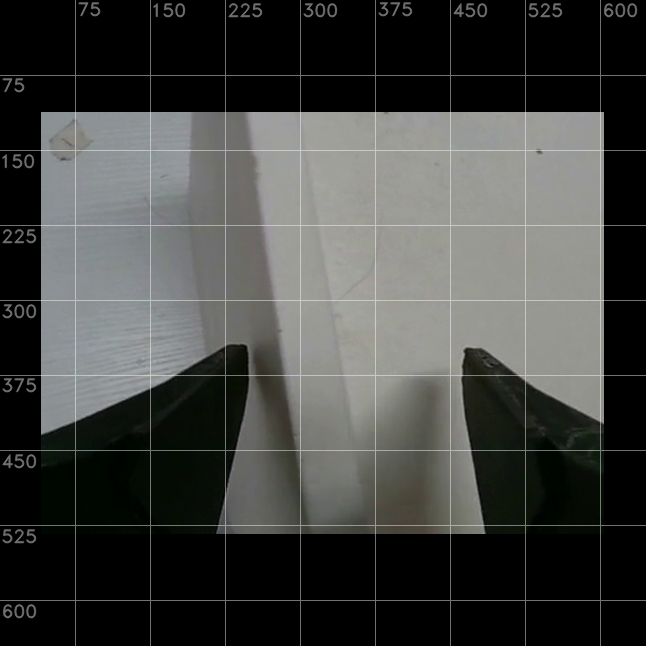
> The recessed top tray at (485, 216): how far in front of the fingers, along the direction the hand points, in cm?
Close to 6.2 cm.
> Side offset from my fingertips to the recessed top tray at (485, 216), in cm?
Roughly 4.7 cm right for the recessed top tray at (485, 216).
